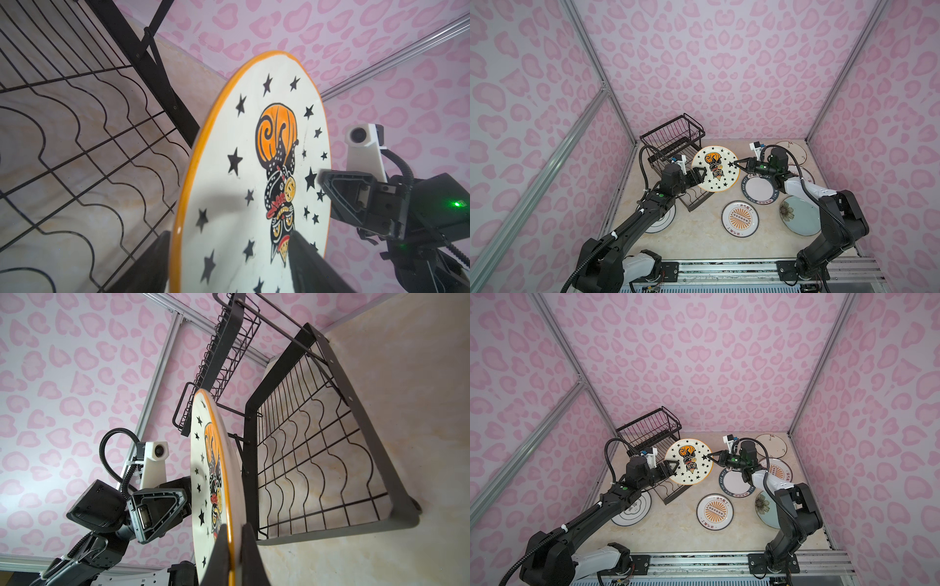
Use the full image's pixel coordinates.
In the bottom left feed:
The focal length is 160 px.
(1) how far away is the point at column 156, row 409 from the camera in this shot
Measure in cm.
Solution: 67.6 cm.
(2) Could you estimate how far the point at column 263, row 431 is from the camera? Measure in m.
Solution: 0.499 m.
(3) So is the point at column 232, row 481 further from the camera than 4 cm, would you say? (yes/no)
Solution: Yes.
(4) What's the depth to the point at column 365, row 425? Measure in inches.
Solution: 8.2 in.
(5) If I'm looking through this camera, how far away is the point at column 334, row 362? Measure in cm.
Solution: 29.6 cm.
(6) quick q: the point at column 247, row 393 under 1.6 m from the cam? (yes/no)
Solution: Yes.
